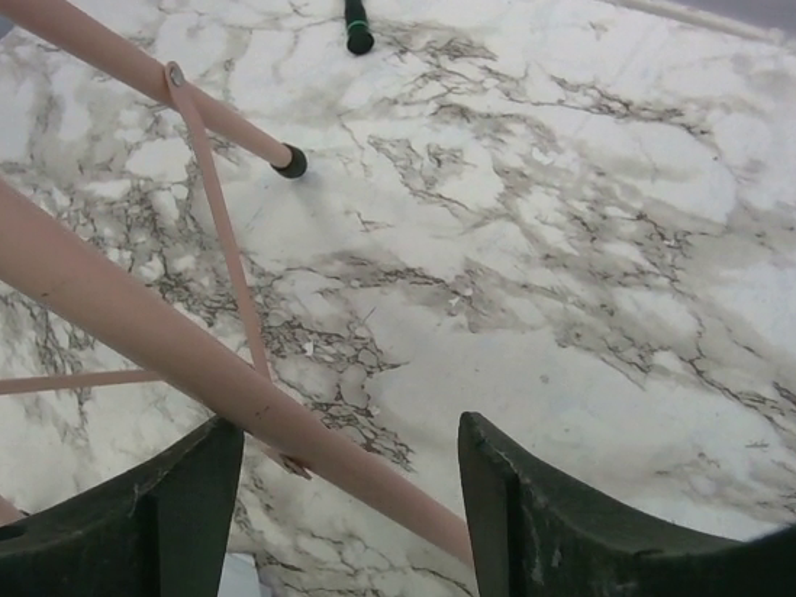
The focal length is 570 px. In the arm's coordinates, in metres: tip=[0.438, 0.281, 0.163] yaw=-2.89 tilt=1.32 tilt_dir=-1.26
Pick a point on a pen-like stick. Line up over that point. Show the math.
Pen-like stick: pixel (360, 42)
Going straight down, the gripper lands at: (424, 516)
Gap right in the picture ~ -0.026 m
Gap up in the picture ~ 0.324 m
Picture right, in the arm's axes = (cos(yaw), sin(yaw)) = (cos(-2.89), sin(-2.89)) = (-0.969, -0.249)
Picture up, in the arm's axes = (-sin(yaw), cos(yaw)) = (0.249, -0.969)
Move = gap right * picture right + gap up * picture up = -0.026 * (-0.969, -0.249) + 0.324 * (0.249, -0.969) = (0.106, -0.307) m
Goal = tip + move = (0.438, 0.281) + (0.106, -0.307) = (0.544, -0.026) m
Distance to move = sqrt(0.106**2 + (-0.307)**2) = 0.325 m
Lined up before moving (within 0.02 m)? 0.325 >= 0.02, so no
